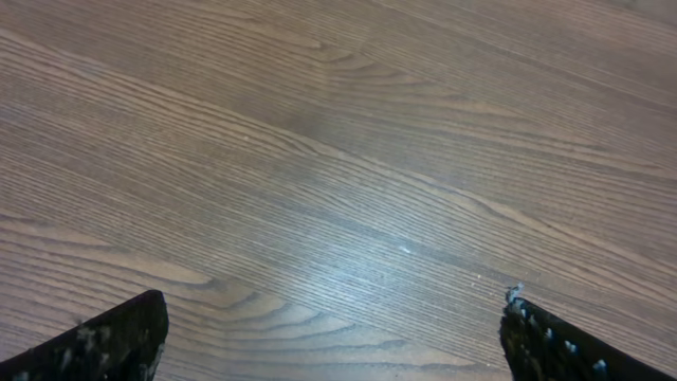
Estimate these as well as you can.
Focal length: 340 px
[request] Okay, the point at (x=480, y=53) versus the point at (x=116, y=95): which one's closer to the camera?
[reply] The point at (x=116, y=95)
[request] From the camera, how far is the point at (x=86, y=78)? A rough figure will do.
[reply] Roughly 13 inches
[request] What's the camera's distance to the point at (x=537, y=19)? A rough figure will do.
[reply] Roughly 18 inches
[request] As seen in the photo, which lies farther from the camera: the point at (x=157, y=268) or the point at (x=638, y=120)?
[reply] The point at (x=638, y=120)
